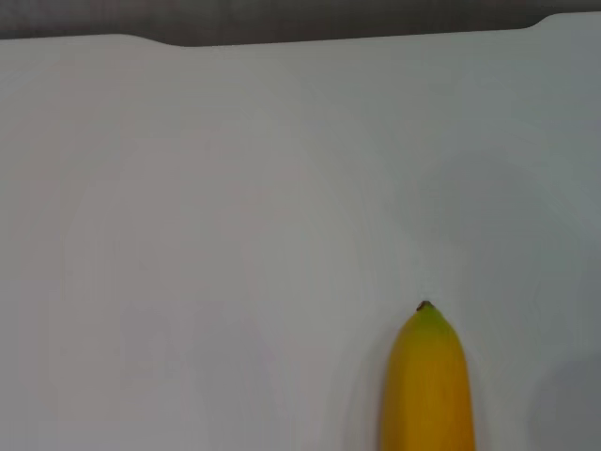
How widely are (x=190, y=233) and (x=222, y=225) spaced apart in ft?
0.063

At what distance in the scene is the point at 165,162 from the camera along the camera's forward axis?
0.371 metres

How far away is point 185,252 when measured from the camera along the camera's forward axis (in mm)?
321

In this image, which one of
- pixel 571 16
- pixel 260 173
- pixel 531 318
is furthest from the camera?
pixel 571 16

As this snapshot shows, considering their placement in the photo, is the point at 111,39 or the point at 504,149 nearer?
the point at 504,149

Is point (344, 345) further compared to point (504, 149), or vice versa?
point (504, 149)

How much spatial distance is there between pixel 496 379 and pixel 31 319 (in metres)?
0.230

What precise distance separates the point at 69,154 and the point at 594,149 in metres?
0.360

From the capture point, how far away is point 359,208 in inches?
13.96

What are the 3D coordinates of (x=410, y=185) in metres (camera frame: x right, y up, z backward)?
(0.076, 0.028, -0.372)

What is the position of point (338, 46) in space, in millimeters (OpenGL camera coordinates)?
(37, 153, -484)

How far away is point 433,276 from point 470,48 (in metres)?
0.262

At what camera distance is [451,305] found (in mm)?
308

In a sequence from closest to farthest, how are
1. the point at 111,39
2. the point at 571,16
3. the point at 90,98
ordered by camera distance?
the point at 90,98 → the point at 111,39 → the point at 571,16

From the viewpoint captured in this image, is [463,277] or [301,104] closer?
[463,277]

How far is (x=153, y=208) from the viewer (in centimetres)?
34.3

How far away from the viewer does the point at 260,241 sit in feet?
1.083

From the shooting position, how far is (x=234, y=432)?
25.3 cm

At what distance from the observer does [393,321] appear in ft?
0.979

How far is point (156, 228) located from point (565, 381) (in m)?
0.230

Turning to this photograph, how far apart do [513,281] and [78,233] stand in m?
0.246

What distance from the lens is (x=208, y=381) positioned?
0.268 meters

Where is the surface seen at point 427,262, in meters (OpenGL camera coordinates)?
(0.076, -0.020, -0.328)
